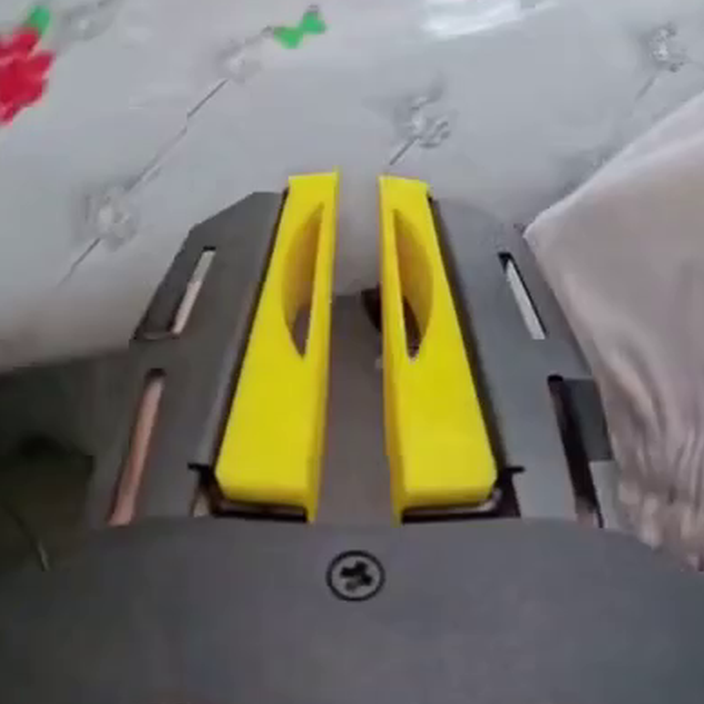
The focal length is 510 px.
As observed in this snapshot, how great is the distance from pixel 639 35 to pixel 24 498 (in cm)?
105.9

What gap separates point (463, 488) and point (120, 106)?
0.312m

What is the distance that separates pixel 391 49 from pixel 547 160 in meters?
0.125

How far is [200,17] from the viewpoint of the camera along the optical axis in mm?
277

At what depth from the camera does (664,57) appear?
288 mm

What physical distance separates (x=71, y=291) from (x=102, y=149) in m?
0.090

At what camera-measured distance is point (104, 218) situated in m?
0.282

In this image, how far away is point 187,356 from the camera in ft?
0.268

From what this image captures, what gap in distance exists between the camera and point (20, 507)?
2.592 ft

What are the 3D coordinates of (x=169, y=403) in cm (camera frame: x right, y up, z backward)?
(-2.7, -0.9, -7.7)

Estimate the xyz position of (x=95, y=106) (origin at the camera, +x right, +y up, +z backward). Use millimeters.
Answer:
(-169, 146, -277)

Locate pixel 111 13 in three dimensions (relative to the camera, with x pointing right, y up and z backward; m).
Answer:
(-0.173, 0.219, -0.274)

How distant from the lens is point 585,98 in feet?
0.951

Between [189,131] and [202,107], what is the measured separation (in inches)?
0.68

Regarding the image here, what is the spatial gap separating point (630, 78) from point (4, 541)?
1071 millimetres

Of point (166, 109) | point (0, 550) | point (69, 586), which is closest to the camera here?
point (69, 586)

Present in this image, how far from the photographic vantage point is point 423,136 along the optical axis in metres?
0.288

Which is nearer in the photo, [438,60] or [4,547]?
[438,60]

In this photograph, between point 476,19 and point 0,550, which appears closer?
point 476,19

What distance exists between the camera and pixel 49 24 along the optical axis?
272 mm

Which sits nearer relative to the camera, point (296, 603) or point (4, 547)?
point (296, 603)

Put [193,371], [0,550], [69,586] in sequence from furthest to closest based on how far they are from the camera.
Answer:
[0,550]
[193,371]
[69,586]

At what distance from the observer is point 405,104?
28.6 centimetres
